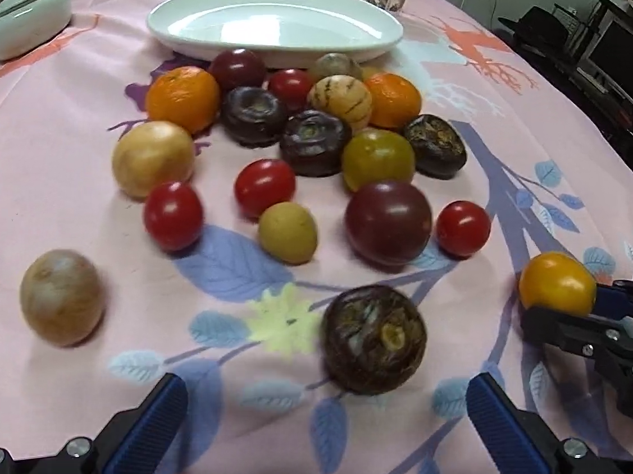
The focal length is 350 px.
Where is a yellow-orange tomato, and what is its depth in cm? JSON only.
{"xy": [555, 281], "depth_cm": 14.4}
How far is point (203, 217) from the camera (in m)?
0.15
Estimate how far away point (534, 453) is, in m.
0.07
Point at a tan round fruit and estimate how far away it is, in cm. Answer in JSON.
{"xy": [155, 152], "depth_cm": 14.7}
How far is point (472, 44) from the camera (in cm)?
36.0
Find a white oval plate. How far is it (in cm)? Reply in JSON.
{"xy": [292, 23], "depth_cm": 30.3}
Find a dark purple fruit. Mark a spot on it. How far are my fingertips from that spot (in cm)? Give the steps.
Where the fingertips would meet: at (325, 366), depth ≈ 13.1 cm
Dark purple fruit: at (374, 329), depth ≈ 12.4 cm
Ahead = object depth − fingertip depth = 12.4 − 13.1 = -0.7 cm
Right of the fingertips ≈ 1.8 cm
Down from the fingertips ≈ -1.5 cm
Total distance = √(ahead² + right² + down²) = √((-0.7)² + 1.8² + (-1.5)²) = 2.4 cm
